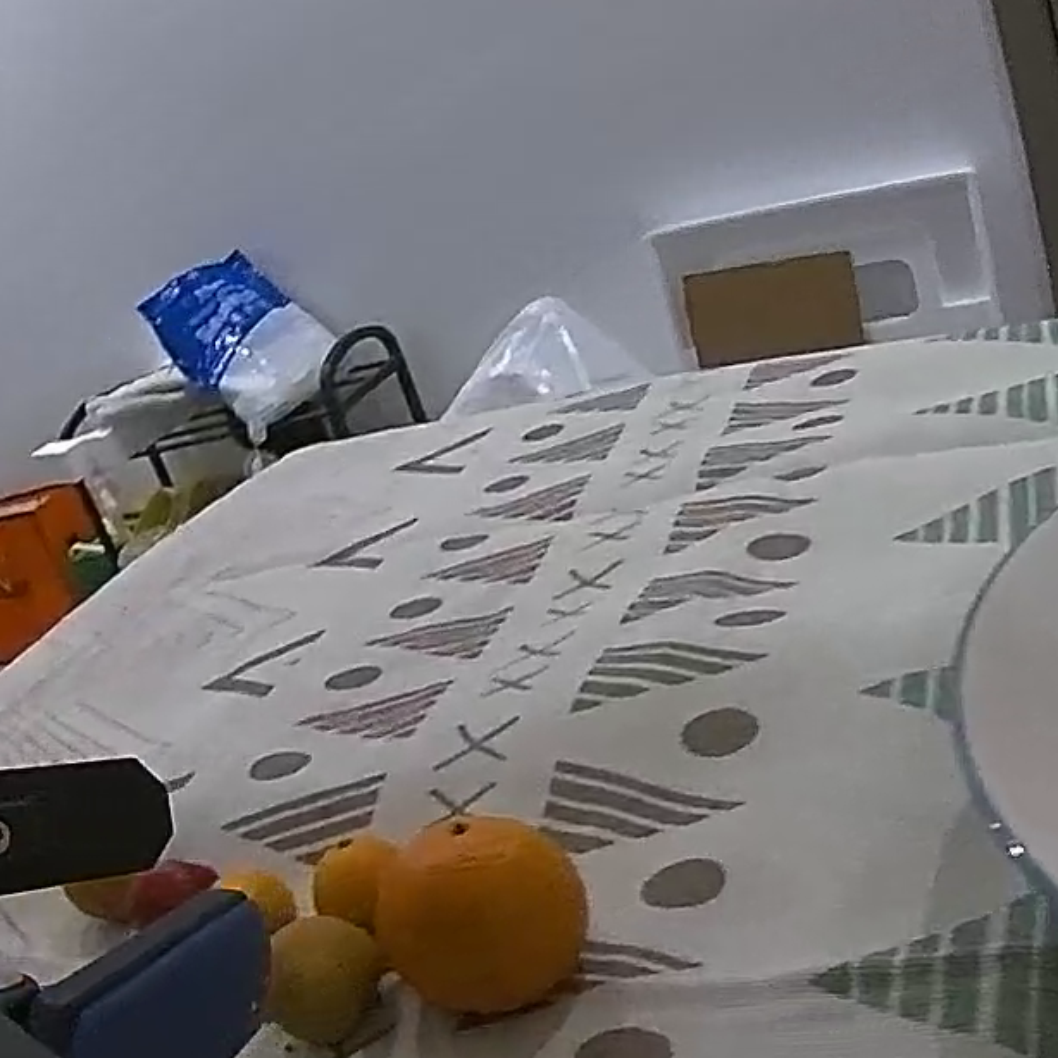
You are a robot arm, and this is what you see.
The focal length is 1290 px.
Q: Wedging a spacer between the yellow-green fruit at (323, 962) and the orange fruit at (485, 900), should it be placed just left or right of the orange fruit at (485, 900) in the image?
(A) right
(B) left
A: (B) left
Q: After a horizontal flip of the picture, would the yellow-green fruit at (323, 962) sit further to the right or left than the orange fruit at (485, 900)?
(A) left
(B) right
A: (B) right
